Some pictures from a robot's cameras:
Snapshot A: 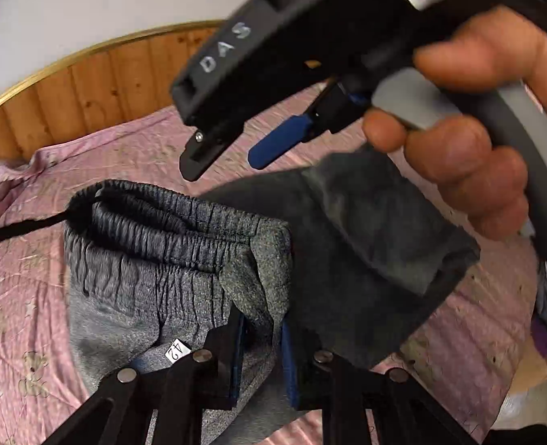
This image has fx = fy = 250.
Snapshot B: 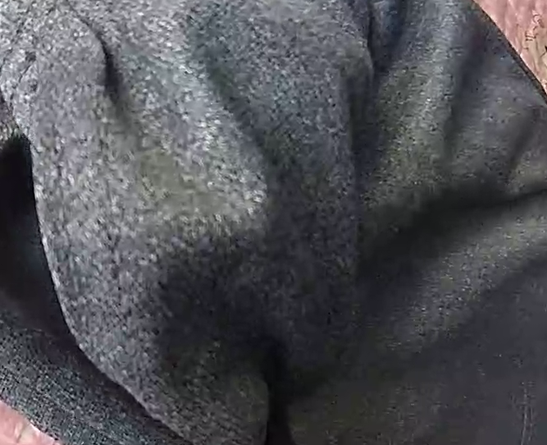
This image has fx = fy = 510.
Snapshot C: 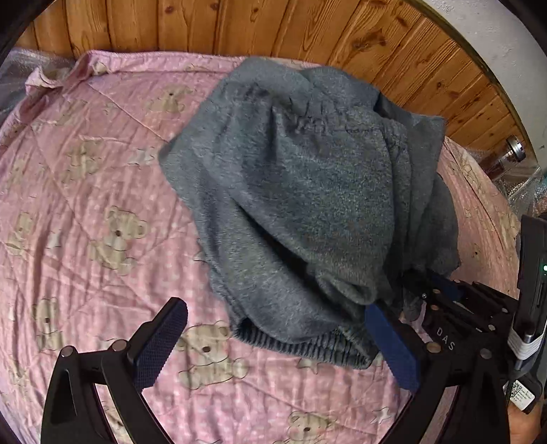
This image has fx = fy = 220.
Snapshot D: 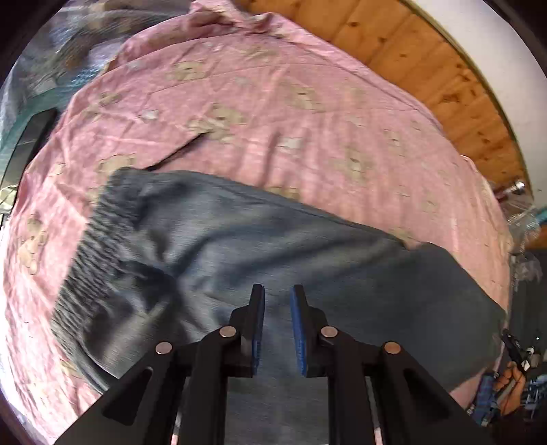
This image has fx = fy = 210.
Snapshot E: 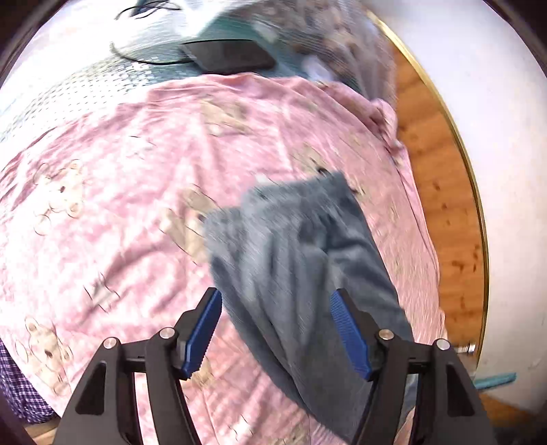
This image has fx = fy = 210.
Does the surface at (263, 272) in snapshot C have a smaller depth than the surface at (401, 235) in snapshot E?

Yes.

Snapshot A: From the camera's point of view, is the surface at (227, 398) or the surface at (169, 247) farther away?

The surface at (169, 247).

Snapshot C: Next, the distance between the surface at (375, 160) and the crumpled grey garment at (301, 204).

0.051 m.

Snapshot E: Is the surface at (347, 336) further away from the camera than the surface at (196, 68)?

No.

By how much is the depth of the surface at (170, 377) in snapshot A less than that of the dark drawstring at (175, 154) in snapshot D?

0.133 m.

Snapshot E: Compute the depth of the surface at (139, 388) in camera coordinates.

0.096 m.

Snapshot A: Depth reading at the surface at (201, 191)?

0.292 m.

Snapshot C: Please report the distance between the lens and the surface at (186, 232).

0.169 m.

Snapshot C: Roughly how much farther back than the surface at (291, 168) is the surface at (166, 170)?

0.058 m.

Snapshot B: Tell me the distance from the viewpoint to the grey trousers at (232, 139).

0.099 m.

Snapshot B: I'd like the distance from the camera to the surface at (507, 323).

0.199 m.

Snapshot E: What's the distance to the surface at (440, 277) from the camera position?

0.610 m.

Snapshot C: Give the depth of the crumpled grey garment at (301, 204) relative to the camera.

0.110 m.

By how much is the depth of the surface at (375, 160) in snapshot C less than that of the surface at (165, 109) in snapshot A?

0.375 m.

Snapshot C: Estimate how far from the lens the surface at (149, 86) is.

0.219 m.

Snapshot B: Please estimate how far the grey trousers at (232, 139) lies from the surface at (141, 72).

0.025 m.

